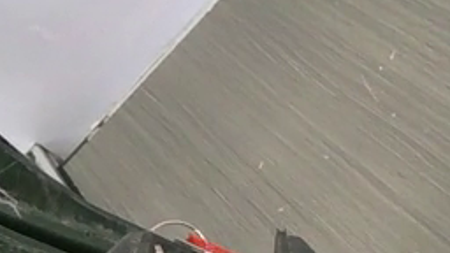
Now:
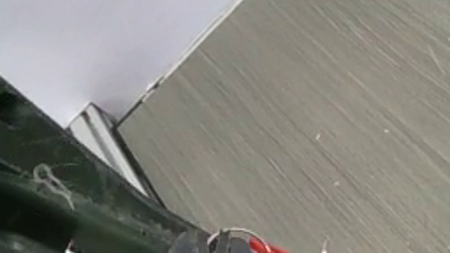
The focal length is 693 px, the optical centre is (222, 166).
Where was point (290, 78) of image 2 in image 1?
[232, 110]
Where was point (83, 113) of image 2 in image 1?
[29, 153]
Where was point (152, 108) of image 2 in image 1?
[97, 145]
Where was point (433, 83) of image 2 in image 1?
[367, 110]
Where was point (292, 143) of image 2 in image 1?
[237, 173]
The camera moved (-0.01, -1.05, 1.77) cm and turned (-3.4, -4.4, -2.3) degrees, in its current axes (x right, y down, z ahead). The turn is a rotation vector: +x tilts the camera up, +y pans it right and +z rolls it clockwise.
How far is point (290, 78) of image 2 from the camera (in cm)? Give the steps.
In image 1: (232, 110)
Lens distortion: small
Corrected for the turn = (232, 110) rotated by (3.4, 4.4, 2.3) degrees = (289, 70)
Disparity in y = 70 − 78 = -8 px, too small to triangulate
Depth ≈ 71.4 cm
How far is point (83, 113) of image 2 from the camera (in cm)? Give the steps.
In image 1: (29, 153)
Lens distortion: small
Corrected for the turn = (29, 153) rotated by (3.4, 4.4, 2.3) degrees = (86, 106)
Disparity in y = 106 − 113 = -7 px, too small to triangulate
Depth ≈ 88.0 cm
